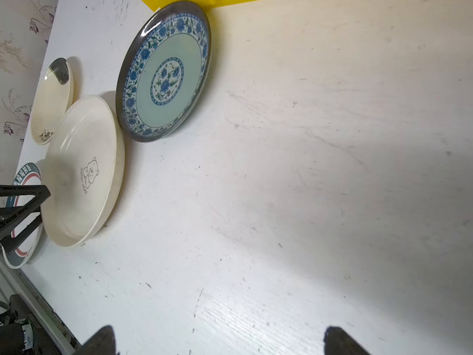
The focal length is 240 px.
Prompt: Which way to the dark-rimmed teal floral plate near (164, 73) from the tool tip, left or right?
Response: left

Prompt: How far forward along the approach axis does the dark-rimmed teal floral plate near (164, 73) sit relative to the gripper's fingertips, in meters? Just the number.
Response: 0.257

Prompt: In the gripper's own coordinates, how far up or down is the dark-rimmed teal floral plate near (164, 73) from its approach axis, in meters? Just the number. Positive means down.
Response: -0.089

